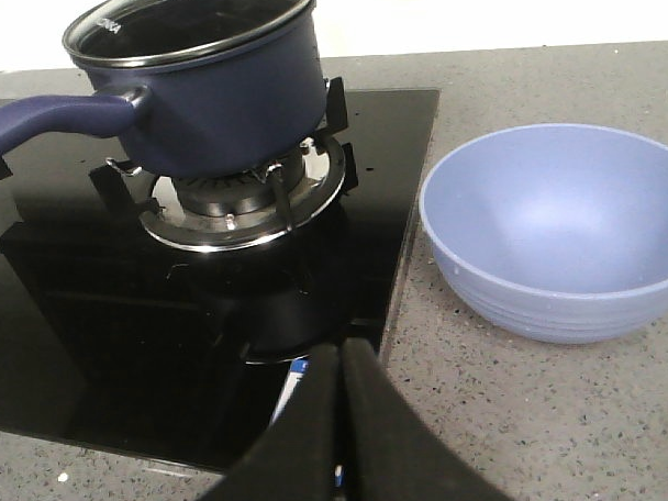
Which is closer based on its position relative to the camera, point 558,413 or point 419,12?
point 558,413

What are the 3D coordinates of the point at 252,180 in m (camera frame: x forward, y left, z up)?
(0.397, 0.060, 0.052)

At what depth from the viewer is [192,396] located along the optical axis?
1.018 feet

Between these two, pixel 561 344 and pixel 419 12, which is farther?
pixel 419 12

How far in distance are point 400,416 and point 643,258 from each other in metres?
0.28

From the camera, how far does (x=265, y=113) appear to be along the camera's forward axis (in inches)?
13.71

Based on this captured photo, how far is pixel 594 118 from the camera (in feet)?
1.54

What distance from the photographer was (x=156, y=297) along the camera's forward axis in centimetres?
37.8

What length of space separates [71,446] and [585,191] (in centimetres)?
33.9

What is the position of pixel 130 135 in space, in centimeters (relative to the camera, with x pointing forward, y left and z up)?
(35.4, 13.3, 7.5)

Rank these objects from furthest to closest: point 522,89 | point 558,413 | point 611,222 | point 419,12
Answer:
point 419,12
point 522,89
point 611,222
point 558,413

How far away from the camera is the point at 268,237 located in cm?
39.8

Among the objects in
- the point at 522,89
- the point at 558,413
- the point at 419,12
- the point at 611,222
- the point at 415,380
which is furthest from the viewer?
the point at 419,12

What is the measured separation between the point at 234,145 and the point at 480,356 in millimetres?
201

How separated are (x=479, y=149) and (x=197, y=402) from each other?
9.02 inches

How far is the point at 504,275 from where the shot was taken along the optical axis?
1.109 feet

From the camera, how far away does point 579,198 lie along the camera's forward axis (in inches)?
13.67

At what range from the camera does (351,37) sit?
25.10 inches

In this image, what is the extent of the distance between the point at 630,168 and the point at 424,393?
182mm

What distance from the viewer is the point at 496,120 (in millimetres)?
493

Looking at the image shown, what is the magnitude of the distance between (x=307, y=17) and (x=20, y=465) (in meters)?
0.31

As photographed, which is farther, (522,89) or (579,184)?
(522,89)

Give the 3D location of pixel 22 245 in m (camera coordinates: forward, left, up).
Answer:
(0.455, 0.258, 0.004)
